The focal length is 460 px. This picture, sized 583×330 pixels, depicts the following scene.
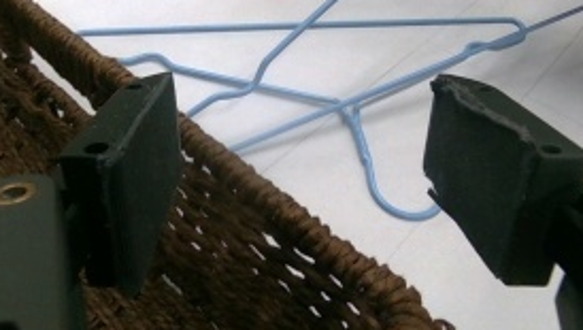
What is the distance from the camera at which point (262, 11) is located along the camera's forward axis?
0.404m

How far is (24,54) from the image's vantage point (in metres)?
0.238

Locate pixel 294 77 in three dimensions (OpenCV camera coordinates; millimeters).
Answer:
(2, -67, 354)

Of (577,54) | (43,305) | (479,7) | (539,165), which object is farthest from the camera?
(479,7)

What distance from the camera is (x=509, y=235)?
0.086 metres

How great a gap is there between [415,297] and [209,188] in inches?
3.06

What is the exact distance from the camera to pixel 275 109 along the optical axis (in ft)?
1.082

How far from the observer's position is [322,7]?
1.372 feet

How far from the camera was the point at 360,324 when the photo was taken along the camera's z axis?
134mm

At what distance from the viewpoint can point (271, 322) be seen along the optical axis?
0.175m

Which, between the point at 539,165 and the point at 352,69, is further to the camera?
the point at 352,69

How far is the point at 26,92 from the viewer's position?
0.243 metres

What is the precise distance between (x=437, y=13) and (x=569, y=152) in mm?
389

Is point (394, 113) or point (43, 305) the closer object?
point (43, 305)

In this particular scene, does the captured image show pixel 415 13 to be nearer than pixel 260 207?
No

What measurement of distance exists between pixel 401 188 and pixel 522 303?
3.61 inches

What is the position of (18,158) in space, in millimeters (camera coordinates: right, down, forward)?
(-166, -4, 272)

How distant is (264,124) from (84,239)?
245 mm

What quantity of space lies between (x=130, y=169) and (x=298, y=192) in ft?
0.685

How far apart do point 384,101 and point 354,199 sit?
3.78 inches

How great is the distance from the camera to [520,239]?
0.280 ft

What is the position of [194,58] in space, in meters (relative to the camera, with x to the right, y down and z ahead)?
(-0.076, -0.083, 0.355)

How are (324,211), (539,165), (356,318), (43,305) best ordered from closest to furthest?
(43,305)
(539,165)
(356,318)
(324,211)
